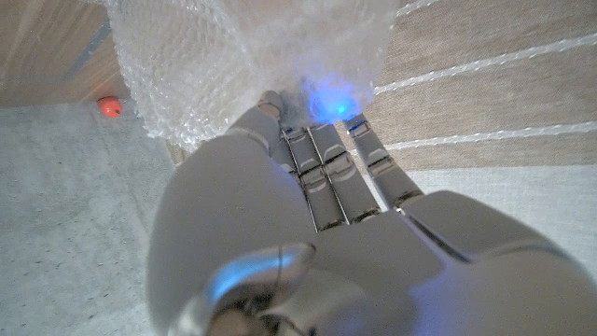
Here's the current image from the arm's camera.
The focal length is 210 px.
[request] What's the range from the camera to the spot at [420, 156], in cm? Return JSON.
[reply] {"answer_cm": 40.5}
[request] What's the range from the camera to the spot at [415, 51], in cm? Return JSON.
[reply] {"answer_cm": 35.7}
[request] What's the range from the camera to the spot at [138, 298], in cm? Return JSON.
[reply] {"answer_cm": 76.5}
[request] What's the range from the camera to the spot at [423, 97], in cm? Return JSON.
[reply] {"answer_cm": 37.2}
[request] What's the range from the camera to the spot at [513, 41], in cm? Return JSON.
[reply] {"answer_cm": 29.8}
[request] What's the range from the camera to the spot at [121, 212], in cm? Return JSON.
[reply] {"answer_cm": 75.1}
